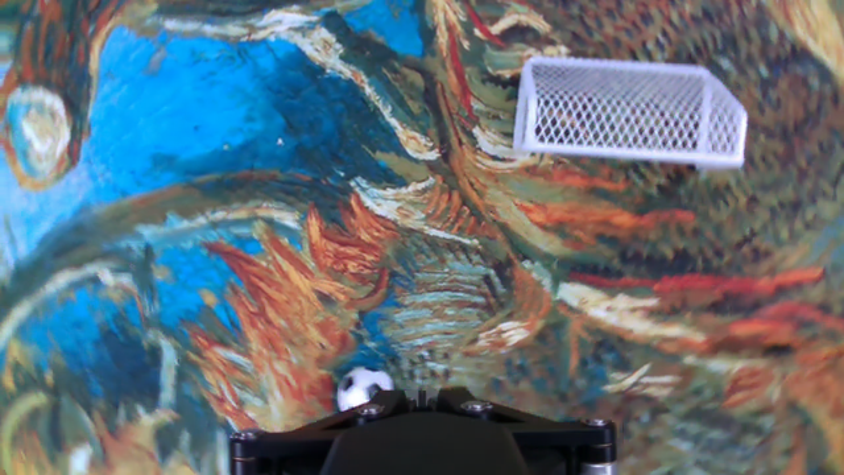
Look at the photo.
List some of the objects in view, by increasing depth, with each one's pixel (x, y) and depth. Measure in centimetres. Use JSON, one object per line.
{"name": "small soccer ball", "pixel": [360, 384], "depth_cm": 36.0}
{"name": "white toy soccer goal", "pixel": [598, 108], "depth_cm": 36.2}

